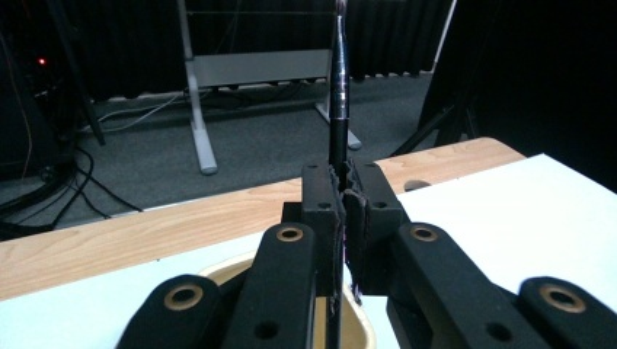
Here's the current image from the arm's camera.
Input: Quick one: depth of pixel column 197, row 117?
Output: That's 1.576 m.
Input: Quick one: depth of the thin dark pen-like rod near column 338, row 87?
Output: That's 0.101 m.
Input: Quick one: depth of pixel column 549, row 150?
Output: That's 1.057 m.
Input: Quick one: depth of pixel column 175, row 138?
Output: That's 1.620 m.
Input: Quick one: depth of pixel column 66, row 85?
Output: That's 1.466 m.
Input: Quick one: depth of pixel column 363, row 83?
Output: That's 2.369 m.
